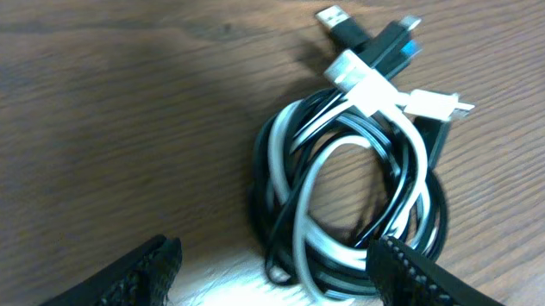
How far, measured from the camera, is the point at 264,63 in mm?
133

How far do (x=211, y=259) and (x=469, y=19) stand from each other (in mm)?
203

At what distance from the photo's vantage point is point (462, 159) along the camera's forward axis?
0.525 feet

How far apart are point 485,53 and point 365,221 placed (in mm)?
133

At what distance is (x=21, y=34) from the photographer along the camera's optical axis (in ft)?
0.353

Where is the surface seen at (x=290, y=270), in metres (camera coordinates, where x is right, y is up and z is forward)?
(0.007, -0.047, 0.112)

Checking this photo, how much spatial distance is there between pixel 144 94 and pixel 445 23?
0.567 feet

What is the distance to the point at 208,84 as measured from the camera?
0.125 metres

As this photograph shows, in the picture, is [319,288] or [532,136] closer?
[319,288]

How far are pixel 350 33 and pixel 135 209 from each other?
0.123 m

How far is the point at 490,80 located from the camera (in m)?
0.172

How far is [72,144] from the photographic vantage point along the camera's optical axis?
0.109 metres

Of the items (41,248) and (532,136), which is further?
(532,136)

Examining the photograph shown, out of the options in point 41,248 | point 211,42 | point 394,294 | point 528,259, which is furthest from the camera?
point 528,259

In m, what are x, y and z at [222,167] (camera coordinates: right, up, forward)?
(-0.022, -0.006, 0.123)

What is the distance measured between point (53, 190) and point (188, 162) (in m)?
0.050

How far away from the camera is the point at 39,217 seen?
0.341 feet

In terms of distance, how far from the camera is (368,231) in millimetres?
132

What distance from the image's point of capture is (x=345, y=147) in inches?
5.52

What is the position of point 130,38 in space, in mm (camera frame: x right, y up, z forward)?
(-60, 48, 118)

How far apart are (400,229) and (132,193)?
11.9 cm

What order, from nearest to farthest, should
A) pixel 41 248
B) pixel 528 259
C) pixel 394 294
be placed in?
1. pixel 394 294
2. pixel 41 248
3. pixel 528 259
